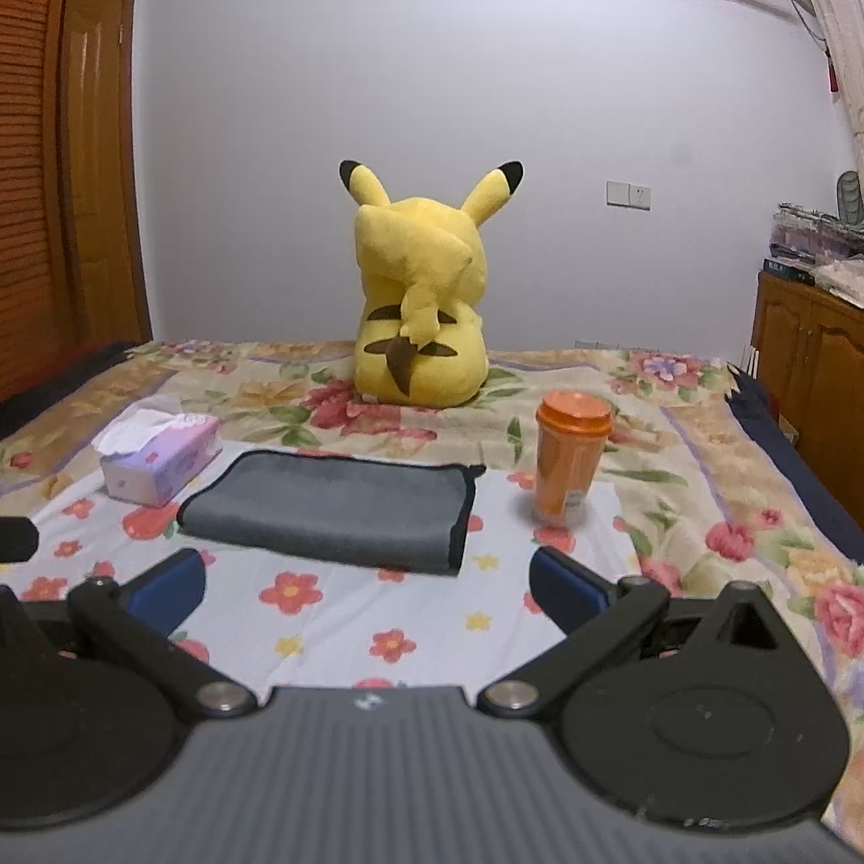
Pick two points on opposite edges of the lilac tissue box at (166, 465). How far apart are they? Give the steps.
Real size ≈ 7.3 cm
Edge pixels: (154, 436), (178, 491)
Apparent size = sqrt((178 - 154)^2 + (491 - 436)^2) = 60 px
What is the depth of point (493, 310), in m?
1.74
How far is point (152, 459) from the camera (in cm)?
53.8
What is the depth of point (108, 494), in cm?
56.9
